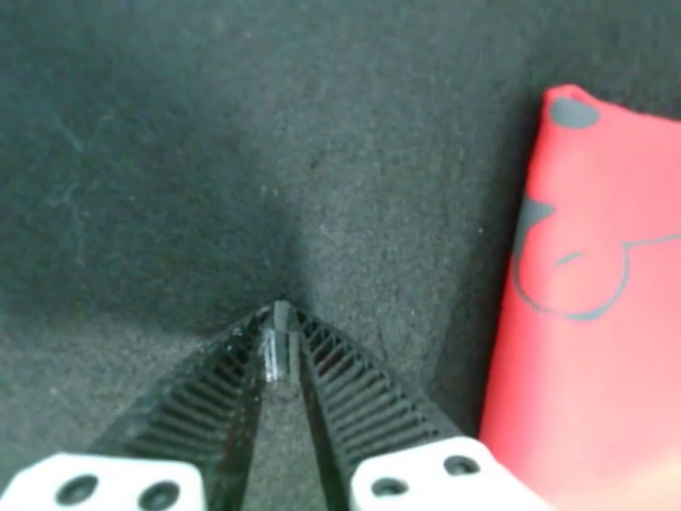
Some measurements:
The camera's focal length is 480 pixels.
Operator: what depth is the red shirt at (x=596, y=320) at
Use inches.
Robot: 5.5 inches
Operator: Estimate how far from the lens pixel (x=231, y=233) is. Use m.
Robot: 0.136 meters
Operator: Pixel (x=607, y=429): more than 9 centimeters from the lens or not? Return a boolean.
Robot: true
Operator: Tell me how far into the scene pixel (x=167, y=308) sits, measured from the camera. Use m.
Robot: 0.137 meters
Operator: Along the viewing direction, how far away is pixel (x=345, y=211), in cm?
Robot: 14.2 centimeters
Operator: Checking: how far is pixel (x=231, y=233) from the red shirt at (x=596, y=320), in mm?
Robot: 108 millimeters
